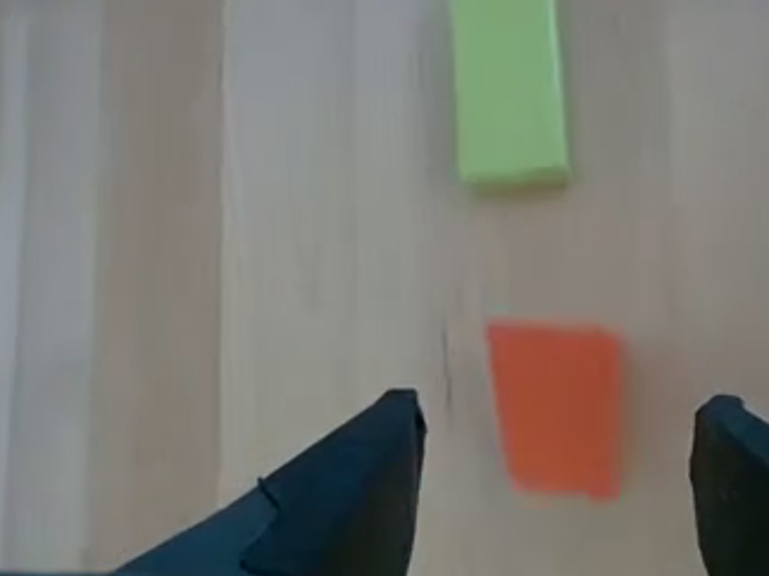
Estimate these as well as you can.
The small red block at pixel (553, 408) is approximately 33 millimetres in width.
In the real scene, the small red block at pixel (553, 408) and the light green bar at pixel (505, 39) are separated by 102 millimetres, point to point.
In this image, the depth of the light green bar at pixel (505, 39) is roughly 214 millimetres.
